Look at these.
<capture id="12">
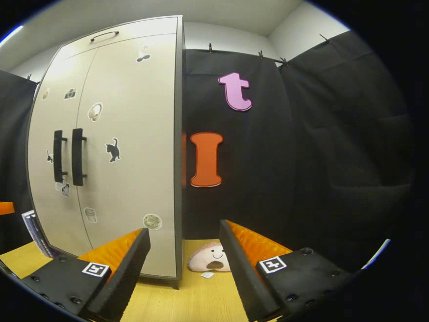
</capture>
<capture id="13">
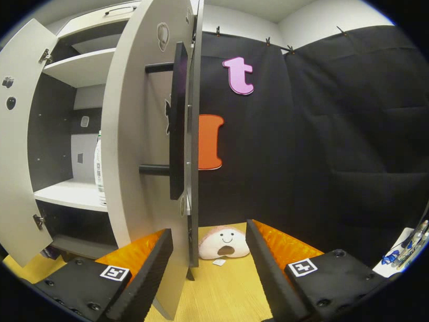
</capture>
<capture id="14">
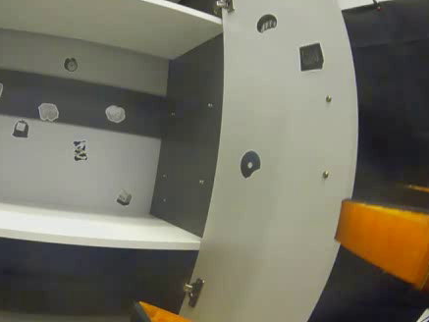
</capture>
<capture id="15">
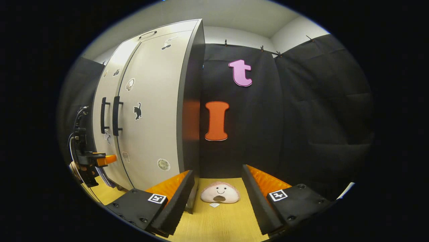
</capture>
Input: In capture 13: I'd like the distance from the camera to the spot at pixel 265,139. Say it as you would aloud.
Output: ninety-five centimetres
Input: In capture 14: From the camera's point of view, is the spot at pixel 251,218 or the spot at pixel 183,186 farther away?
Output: the spot at pixel 183,186
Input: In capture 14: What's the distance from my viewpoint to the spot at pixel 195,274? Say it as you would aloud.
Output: fifty-one centimetres
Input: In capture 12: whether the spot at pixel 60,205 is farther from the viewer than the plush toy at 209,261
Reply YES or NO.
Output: NO
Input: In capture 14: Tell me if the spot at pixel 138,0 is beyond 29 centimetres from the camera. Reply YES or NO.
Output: YES
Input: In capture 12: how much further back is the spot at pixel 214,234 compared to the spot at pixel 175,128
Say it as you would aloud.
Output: fifty-three centimetres
